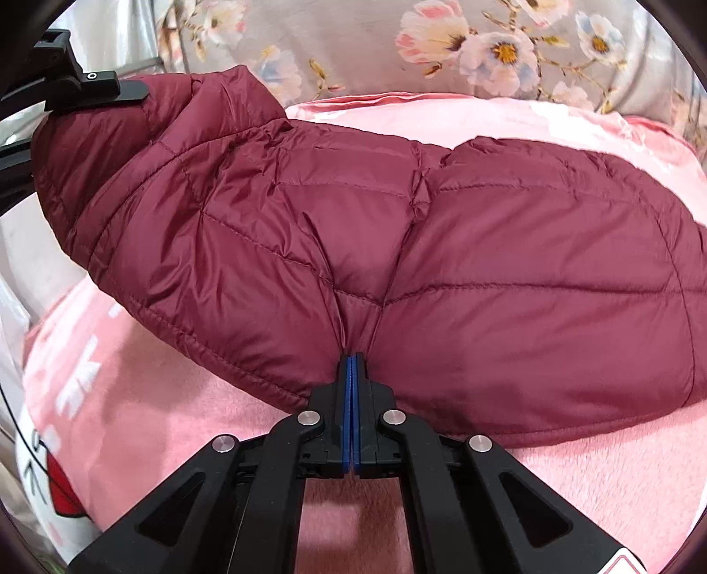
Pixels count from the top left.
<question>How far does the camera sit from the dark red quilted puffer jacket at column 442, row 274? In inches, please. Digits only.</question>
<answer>4.4</answer>
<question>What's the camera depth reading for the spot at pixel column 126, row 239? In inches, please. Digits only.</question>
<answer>3.5</answer>
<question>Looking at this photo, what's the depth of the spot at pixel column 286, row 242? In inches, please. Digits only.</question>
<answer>5.0</answer>
